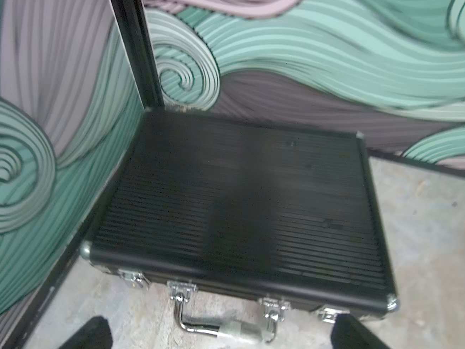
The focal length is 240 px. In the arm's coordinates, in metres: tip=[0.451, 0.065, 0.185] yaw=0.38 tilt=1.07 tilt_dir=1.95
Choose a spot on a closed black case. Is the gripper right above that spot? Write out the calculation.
Closed black case: at (239, 210)
Where the gripper would land: (221, 347)
Gap right in the image ~ 0.018 m
Gap up in the image ~ 0.110 m
Image right, in the arm's axes = (cos(yaw), sin(yaw)) = (cos(0.38), sin(0.38)) = (0.929, 0.371)
Image up, in the arm's axes = (-sin(yaw), cos(yaw)) = (-0.371, 0.929)
Move = gap right * image right + gap up * image up = 0.018 * (0.929, 0.371) + 0.110 * (-0.371, 0.929) = (-0.024, 0.109) m
New position = tip + move = (0.451, 0.065) + (-0.024, 0.109) = (0.427, 0.174) m
Length of the move = sqrt((-0.024)**2 + 0.109**2) = 0.112 m
Lined up (within 0.02 m)? 0.112 >= 0.02, so no
